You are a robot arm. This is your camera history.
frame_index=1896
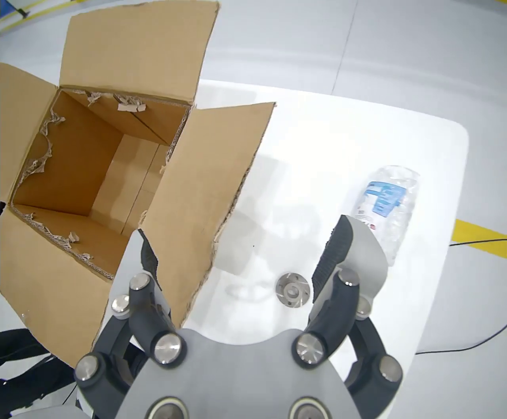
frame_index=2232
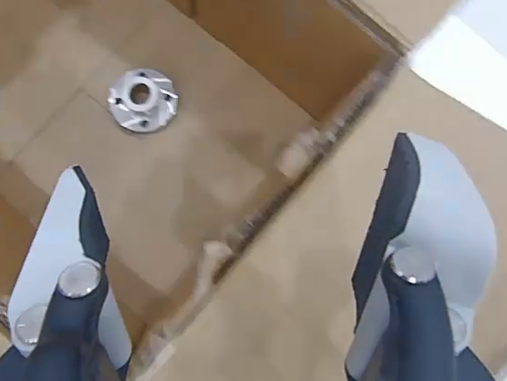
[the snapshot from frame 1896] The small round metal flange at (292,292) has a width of 2.2 inches.
